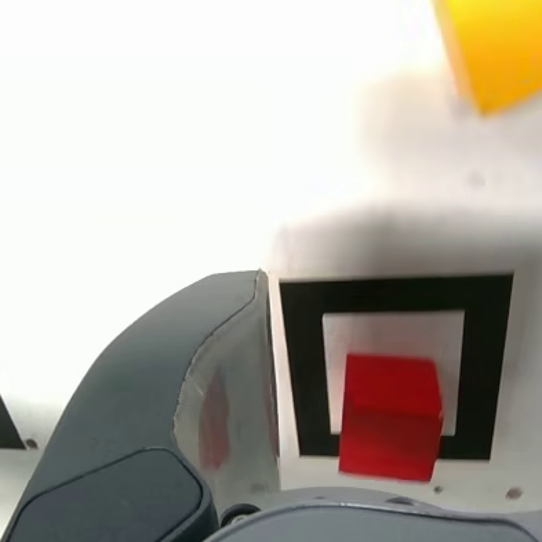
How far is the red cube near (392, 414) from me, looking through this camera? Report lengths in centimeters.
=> 22 centimeters
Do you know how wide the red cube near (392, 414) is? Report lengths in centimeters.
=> 4 centimeters
